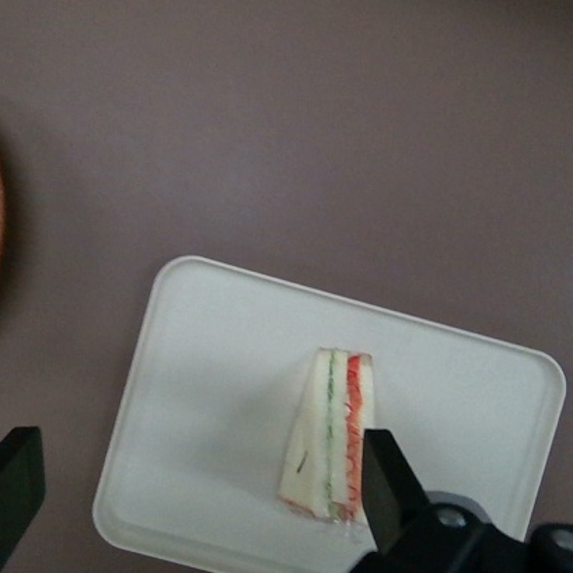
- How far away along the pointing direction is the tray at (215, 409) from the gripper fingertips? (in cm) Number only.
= 30.1
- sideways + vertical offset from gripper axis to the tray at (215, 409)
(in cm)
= 1.5 to the left / 13.0 down
